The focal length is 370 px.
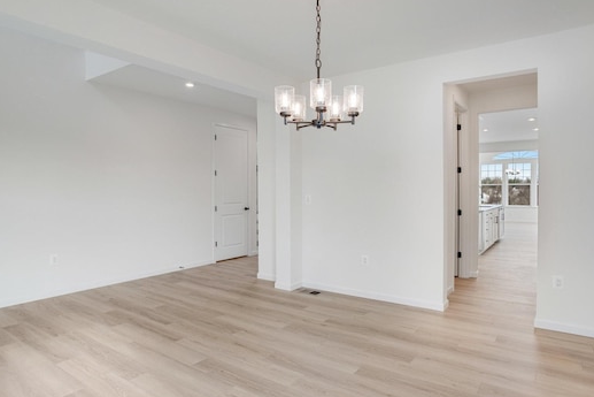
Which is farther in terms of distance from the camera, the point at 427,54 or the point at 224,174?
the point at 224,174

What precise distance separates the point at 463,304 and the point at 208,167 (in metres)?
4.44

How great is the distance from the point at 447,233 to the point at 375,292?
1064 millimetres

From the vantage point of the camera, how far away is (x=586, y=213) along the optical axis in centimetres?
309

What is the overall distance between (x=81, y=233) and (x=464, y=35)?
4.83m

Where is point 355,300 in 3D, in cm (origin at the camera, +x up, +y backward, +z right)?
(-118, -422, 68)

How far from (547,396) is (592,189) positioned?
5.98 feet

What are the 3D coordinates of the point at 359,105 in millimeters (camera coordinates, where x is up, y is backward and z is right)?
(618, -2481, 414)

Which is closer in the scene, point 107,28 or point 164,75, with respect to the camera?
point 107,28

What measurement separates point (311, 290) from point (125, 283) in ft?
8.41

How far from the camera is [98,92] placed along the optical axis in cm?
491

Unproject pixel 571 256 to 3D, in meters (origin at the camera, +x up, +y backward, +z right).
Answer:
(-0.50, -3.16, 2.39)

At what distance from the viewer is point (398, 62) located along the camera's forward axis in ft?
13.2

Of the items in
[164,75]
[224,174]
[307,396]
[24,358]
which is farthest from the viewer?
[224,174]

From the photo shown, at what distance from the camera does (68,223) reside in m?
4.59

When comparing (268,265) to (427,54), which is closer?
(427,54)

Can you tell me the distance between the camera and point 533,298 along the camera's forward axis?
4.19 meters

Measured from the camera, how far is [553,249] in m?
3.24

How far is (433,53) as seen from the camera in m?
3.74

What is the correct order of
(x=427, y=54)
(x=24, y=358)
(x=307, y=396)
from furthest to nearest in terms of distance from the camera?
(x=427, y=54), (x=24, y=358), (x=307, y=396)

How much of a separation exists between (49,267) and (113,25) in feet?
10.0

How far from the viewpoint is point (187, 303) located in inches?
164

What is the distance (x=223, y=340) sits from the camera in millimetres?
3107
